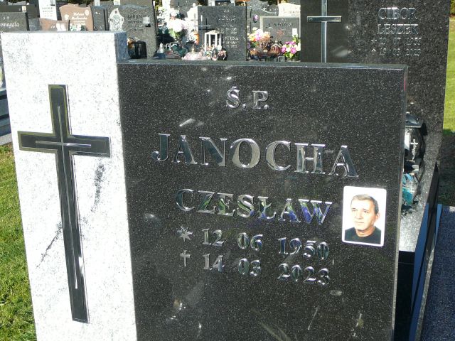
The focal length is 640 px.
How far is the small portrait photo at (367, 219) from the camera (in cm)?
141.5
